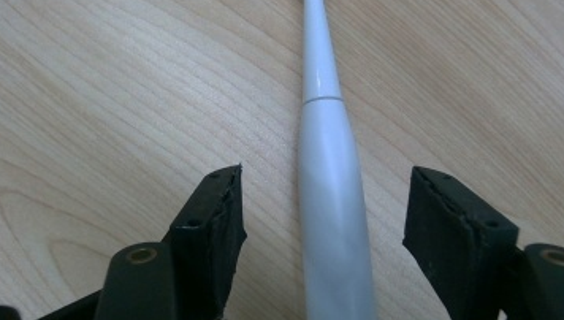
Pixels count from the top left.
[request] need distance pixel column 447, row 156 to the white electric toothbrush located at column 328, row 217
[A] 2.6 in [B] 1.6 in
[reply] [A] 2.6 in
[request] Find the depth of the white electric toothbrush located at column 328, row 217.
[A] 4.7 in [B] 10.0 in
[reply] [A] 4.7 in
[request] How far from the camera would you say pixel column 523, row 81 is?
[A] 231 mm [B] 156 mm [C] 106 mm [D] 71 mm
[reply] [B] 156 mm
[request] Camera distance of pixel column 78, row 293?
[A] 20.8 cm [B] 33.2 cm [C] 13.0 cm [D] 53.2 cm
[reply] [C] 13.0 cm
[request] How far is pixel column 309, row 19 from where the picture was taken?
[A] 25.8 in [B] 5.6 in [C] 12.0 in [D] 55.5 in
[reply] [B] 5.6 in
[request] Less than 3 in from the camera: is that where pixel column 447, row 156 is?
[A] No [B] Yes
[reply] [A] No
